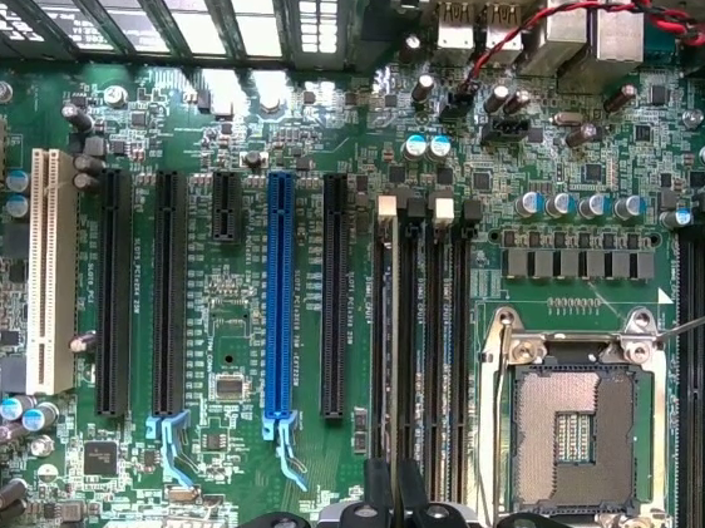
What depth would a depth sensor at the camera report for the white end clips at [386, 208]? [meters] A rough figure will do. 0.17
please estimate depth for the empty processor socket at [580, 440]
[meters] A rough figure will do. 0.20
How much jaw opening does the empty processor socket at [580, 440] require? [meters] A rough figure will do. 0.05
